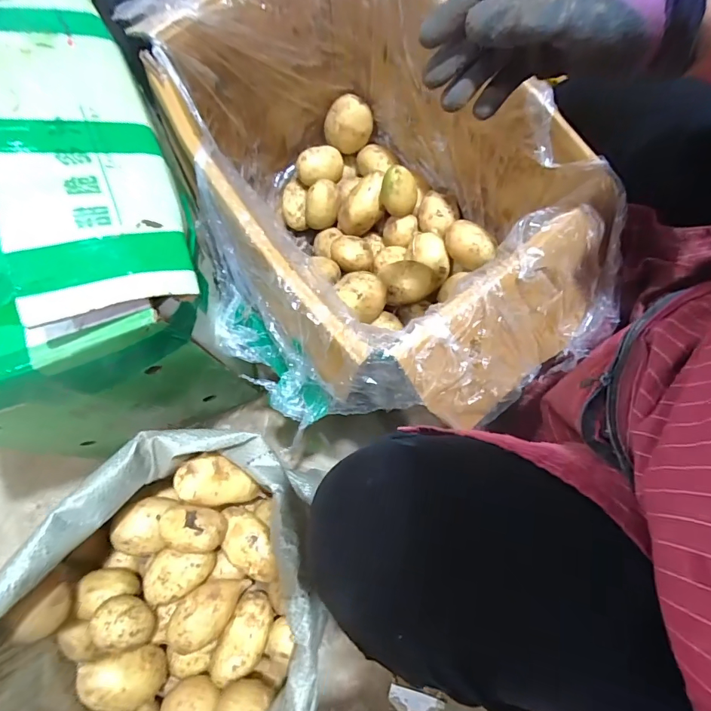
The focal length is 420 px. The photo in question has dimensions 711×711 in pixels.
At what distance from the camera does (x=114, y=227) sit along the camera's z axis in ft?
1.21

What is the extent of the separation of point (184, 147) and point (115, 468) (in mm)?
330

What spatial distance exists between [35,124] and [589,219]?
51.6 centimetres

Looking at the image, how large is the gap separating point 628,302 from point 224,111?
0.58 metres

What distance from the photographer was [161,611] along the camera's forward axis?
17.21 inches

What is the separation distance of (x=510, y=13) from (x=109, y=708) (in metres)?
0.65

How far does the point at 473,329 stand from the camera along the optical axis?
0.38 meters

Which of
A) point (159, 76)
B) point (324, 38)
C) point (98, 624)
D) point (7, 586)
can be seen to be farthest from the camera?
point (324, 38)

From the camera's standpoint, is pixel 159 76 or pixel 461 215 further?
pixel 461 215

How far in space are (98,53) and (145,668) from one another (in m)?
0.63

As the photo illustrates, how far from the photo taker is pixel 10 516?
2.229ft

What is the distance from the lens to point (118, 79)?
45.2 cm

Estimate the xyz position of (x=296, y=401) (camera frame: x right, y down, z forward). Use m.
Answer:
(-0.073, 0.058, 0.533)

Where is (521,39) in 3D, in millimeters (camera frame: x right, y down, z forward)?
(106, -202, 267)

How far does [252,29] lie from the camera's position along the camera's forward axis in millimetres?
535

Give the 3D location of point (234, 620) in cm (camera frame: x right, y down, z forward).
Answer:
(-12.1, 26.6, 42.9)

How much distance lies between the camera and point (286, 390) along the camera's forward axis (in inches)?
20.82

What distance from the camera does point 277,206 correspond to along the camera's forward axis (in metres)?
0.80

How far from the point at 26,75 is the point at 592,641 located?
25.41 inches

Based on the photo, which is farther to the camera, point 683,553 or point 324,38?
point 324,38

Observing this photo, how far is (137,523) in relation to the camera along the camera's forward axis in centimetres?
43.7

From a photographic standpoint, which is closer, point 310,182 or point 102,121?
point 102,121

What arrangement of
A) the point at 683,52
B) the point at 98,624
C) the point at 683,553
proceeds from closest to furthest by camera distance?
the point at 683,553 < the point at 683,52 < the point at 98,624
